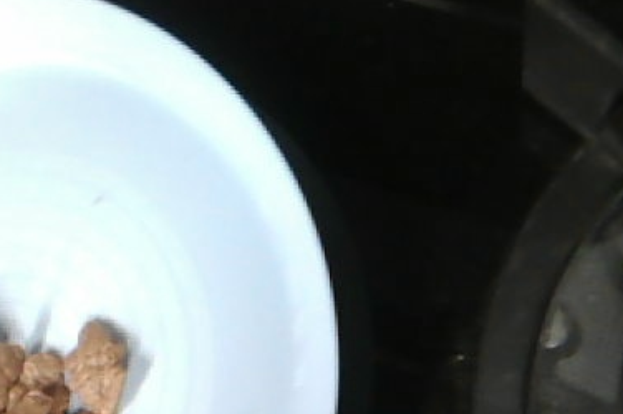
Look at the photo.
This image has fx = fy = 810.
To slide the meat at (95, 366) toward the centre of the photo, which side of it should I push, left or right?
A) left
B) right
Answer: A
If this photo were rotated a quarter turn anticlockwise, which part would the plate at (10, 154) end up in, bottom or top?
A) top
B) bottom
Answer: B
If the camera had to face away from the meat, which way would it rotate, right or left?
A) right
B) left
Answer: A
